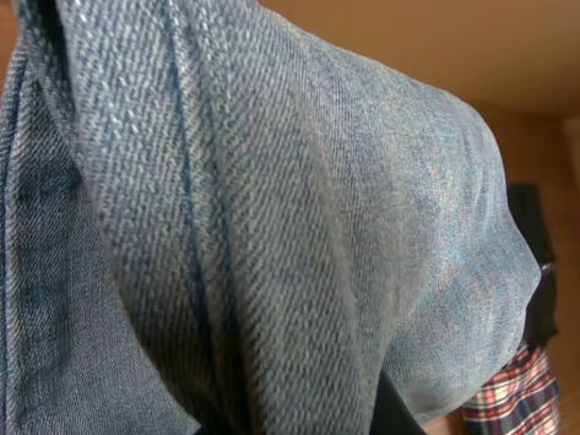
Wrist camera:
If I'm looking through this camera, how far away is the spot at pixel [1, 347] in cm?
Somewhere near 8.8 cm.
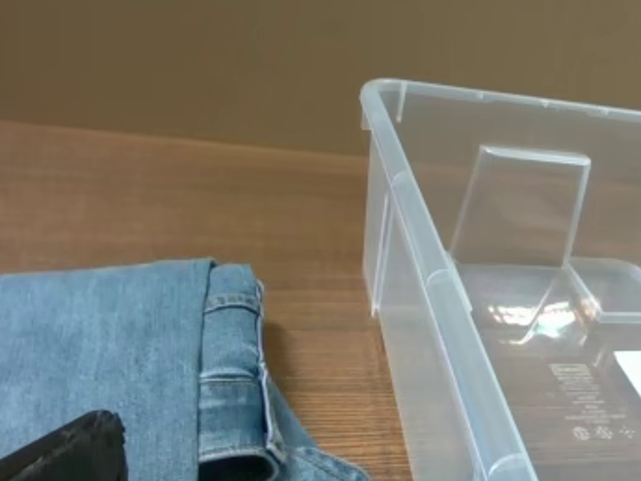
If I'm looking through this camera, how far away is the spot at pixel [504, 331] in cm?
Somewhere near 39.6 cm.
